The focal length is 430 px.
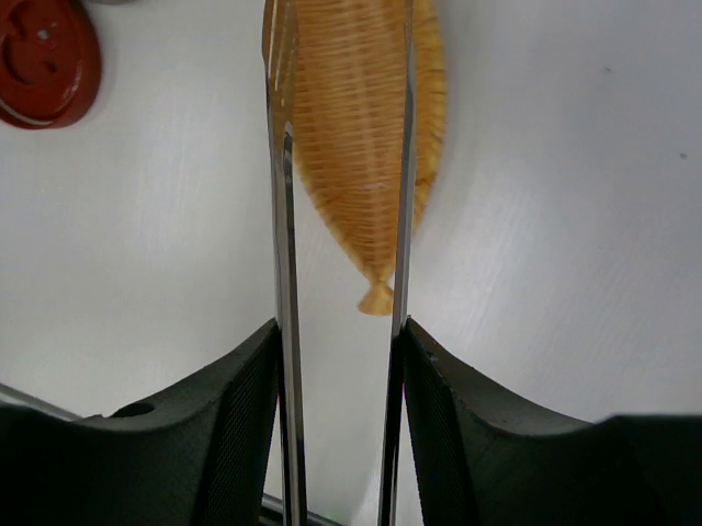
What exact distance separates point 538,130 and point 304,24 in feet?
0.547

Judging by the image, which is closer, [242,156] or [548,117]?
[548,117]

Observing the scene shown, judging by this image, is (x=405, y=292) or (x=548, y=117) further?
(x=405, y=292)

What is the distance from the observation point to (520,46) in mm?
268

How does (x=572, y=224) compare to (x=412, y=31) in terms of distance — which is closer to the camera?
(x=412, y=31)

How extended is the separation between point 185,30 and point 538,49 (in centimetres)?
24.2

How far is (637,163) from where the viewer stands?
0.901 feet

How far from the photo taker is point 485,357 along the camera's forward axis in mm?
336

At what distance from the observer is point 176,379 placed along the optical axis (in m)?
0.403

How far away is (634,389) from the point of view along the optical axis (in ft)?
1.048

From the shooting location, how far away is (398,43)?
0.272 m

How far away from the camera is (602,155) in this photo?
277 millimetres

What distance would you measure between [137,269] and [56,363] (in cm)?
15.4

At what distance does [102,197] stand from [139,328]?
0.396ft

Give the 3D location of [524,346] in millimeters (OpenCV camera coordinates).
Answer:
(133, 61, 326)

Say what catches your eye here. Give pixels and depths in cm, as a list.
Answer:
- orange leaf-shaped woven dish (362, 122): 29.4 cm

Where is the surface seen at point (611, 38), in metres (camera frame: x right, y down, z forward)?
(0.158, -0.138, 0.258)

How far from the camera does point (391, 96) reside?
28.5 centimetres
